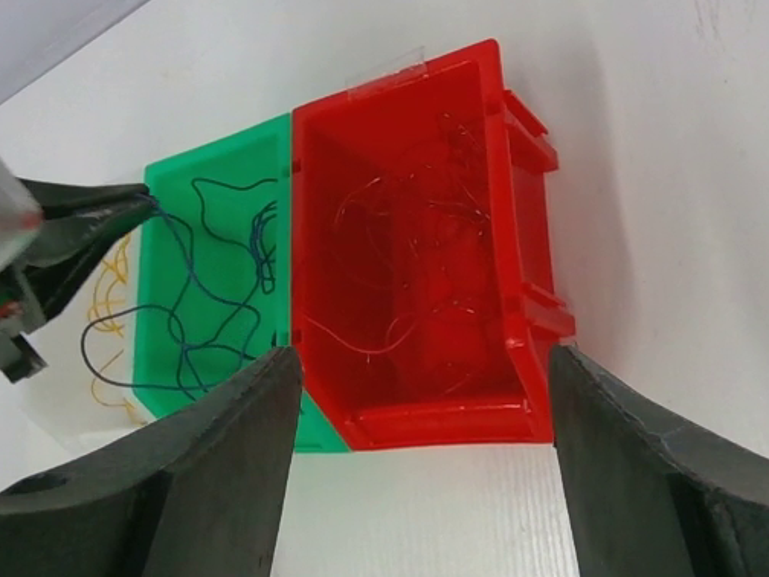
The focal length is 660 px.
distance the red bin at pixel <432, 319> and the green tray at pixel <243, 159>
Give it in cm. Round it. Estimated: 14cm.
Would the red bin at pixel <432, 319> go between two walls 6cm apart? No.
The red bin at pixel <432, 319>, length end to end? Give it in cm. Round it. 18cm, roughly.
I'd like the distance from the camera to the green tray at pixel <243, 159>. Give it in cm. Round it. About 38cm from the camera.
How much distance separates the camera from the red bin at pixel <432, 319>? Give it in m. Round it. That's 0.37m.
